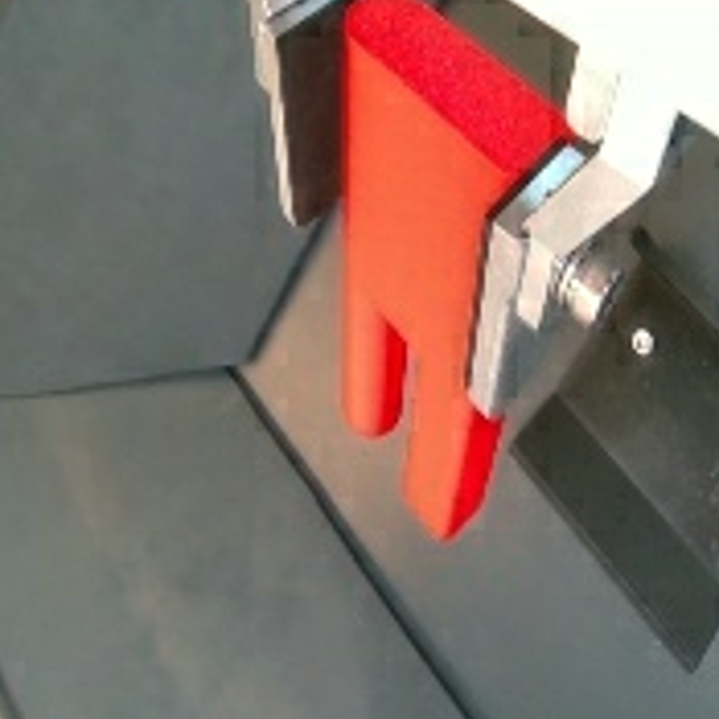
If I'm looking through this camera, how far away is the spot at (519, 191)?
10.0 cm
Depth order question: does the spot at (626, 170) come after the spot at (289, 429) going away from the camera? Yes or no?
no
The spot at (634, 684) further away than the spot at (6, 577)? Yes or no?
no
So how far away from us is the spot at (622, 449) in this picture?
33.8 cm
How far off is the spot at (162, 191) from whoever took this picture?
41.4 cm
